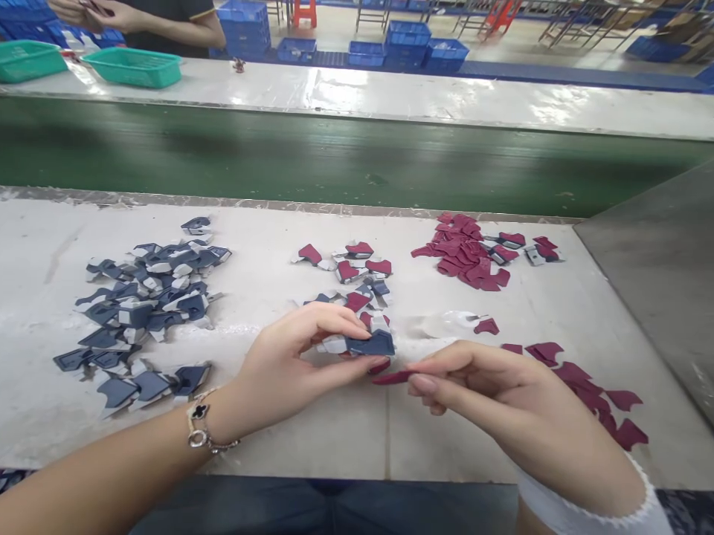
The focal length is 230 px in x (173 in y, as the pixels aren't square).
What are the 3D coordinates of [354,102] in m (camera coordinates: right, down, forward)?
(-0.008, -0.593, 0.614)

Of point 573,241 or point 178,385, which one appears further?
point 573,241

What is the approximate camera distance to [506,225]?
1.420ft

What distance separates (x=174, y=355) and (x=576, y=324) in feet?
1.674

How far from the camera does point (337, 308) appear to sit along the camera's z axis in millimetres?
188

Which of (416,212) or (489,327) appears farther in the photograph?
(416,212)

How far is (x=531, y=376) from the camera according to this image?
0.161 m

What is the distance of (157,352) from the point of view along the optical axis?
24.1cm

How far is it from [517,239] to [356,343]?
13.79 inches

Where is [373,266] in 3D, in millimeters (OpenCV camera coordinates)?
(20, -2, 328)

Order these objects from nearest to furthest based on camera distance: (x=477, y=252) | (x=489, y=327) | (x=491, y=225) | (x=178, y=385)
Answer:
1. (x=178, y=385)
2. (x=489, y=327)
3. (x=477, y=252)
4. (x=491, y=225)

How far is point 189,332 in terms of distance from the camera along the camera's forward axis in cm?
25.4

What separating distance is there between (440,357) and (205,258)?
28.8 centimetres

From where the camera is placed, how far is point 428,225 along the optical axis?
401 mm

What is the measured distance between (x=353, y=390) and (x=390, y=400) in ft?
0.133

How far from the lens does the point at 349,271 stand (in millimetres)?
315

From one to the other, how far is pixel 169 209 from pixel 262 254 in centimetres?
19.7

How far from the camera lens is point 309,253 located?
318mm

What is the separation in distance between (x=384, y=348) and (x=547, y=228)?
431mm

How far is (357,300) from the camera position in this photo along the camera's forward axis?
0.922ft

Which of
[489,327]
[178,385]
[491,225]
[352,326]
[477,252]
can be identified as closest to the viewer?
[352,326]

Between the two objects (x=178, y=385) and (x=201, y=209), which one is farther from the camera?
(x=201, y=209)

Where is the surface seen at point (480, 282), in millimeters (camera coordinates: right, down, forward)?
(171, 28, 362)
